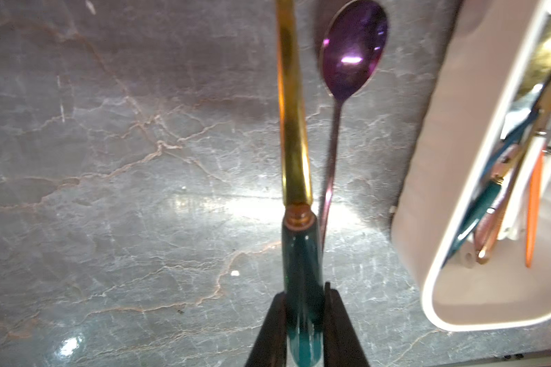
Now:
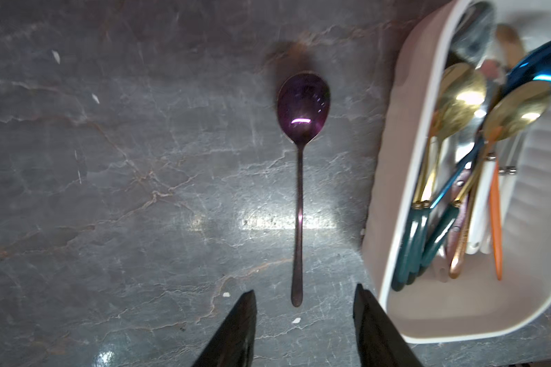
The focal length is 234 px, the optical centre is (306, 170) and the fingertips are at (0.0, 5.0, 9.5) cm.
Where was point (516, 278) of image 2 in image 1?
[548, 266]
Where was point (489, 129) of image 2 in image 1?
[549, 98]
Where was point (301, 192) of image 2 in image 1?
[334, 158]
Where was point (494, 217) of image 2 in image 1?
[532, 201]
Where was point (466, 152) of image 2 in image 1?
[518, 124]
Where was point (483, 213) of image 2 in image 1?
[521, 195]
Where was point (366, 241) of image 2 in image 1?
[400, 219]
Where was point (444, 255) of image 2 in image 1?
[471, 239]
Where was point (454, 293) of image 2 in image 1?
[481, 279]
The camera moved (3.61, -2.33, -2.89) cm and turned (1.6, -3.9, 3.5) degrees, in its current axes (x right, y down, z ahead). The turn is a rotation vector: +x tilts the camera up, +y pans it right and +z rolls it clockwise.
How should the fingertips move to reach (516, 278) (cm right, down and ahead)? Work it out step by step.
In image 1: (548, 266)
Lens distortion: small
Without the rotation = (548, 266) rotated by (-1.6, 3.9, -3.5) degrees = (593, 265)
Disparity in x = 593 - 516 = 77 px
Pixels from centre = 593 - 306 = 287 px
Depth = (focal length · move right - pixels from centre · move ahead) / disparity = (234 · 3.61 - 287 · (-2.89)) / 77 = (844.74 - (-829.43)) / 77 = 1674.17 / 77 = 21.7 cm
Right of the camera ≈ 19.6 cm
Down from the camera ≈ 9.4 cm
Offset = (right, down, depth) - fingertips = (19.6, 9.4, 21.7) - (0.0, 5.0, 9.5) = (19.6, 4.4, 12.2) cm
Would the fingertips close on that exact spot? no
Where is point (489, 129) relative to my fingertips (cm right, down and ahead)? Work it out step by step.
In image 1: (549, 98)
Lens distortion: small
Without the rotation = (549, 98) rotated by (-1.6, 3.9, -3.5) degrees = (577, 84)
Disparity in x = 577 - 489 = 88 px
Pixels from centre = 577 - 306 = 271 px
Depth = (focal length · move right - pixels from centre · move ahead) / disparity = (234 · 3.61 - 271 · (-2.89)) / 88 = (844.74 - (-783.19)) / 88 = 1627.93 / 88 = 18.5 cm
Right of the camera ≈ 14.6 cm
Down from the camera ≈ -3.0 cm
Offset = (right, down, depth) - fingertips = (14.6, -3.0, 18.5) - (0.0, 5.0, 9.5) = (14.6, -8.0, 9.0) cm
Would the fingertips close on that exact spot? no
